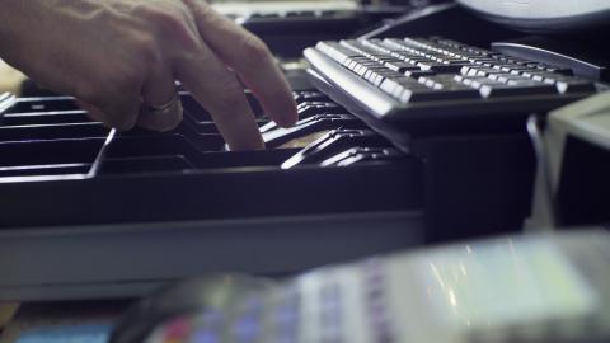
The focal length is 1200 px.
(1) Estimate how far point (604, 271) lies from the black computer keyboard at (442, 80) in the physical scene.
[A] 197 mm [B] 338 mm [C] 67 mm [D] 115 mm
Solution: B
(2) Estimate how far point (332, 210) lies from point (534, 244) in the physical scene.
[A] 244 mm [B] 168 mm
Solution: A
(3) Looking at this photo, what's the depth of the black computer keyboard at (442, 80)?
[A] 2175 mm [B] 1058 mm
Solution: B
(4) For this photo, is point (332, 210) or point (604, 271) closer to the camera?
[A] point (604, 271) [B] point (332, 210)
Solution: A
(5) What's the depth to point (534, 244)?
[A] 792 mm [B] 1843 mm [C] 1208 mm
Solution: A
